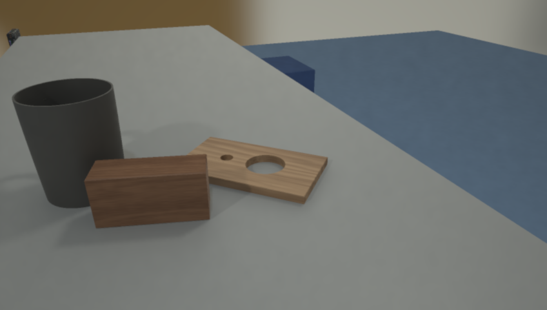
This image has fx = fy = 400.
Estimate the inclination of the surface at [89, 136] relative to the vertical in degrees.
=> 2
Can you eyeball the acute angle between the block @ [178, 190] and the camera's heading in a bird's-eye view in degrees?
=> 82
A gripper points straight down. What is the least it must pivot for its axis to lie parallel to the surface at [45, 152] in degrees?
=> 2
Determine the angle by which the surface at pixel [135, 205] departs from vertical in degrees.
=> 0
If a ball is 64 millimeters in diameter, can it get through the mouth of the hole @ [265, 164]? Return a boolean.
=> False
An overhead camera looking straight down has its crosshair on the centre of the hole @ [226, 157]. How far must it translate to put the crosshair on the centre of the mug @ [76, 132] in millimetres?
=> 134
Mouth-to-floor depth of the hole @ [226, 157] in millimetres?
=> 6
